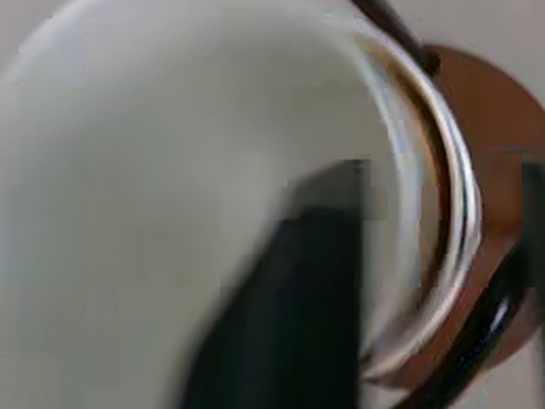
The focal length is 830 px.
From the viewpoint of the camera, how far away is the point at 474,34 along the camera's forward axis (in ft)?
0.807

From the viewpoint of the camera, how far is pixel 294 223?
8.2 centimetres

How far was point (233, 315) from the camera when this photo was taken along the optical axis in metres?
0.074

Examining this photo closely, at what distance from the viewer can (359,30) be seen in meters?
0.130

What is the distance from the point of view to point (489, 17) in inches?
9.63

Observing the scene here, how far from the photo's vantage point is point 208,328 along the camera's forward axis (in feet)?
0.242

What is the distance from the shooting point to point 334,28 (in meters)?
0.132
